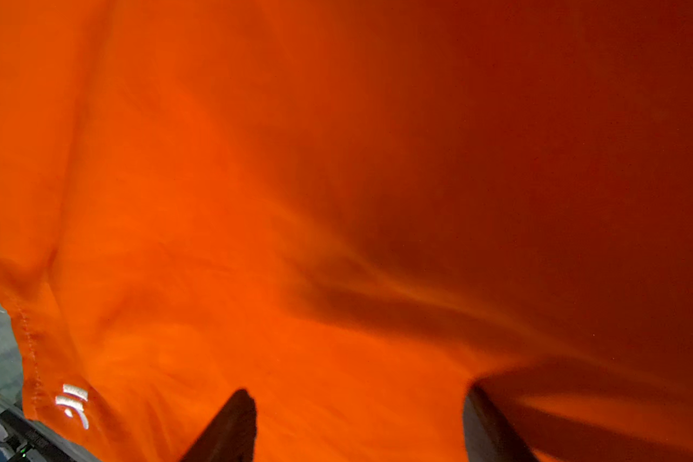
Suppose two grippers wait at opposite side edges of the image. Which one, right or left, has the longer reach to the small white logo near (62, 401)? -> right
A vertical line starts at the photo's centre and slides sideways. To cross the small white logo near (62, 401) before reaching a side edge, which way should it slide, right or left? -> left
